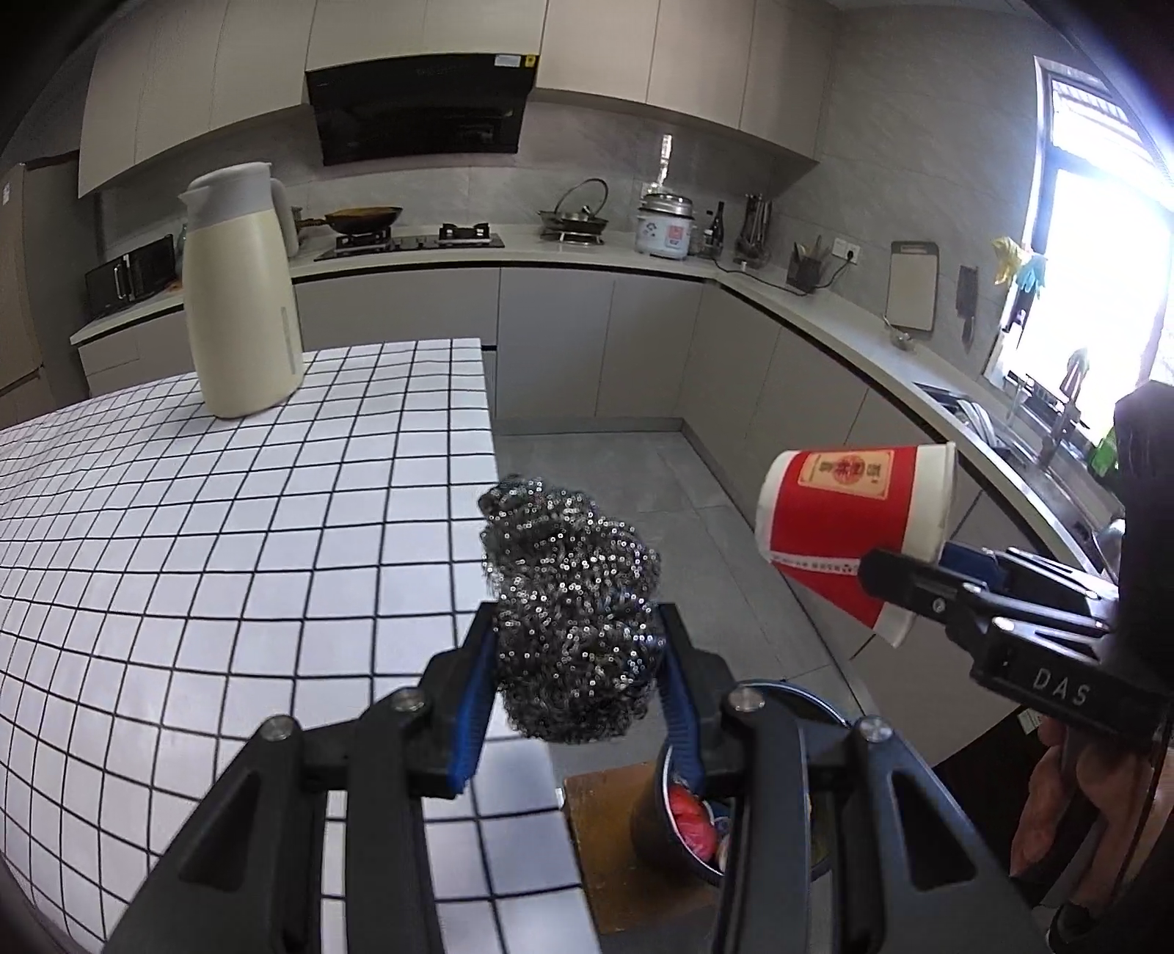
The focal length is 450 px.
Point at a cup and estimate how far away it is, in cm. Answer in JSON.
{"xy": [855, 525], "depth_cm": 13.8}
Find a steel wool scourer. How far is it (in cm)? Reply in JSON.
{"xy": [569, 610], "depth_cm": 9.5}
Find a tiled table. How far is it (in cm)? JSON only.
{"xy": [221, 558], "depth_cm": 23.4}
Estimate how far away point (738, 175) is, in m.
1.74
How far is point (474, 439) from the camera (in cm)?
37.0
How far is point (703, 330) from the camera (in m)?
1.72
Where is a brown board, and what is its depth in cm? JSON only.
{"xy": [610, 845], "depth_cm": 45.9}
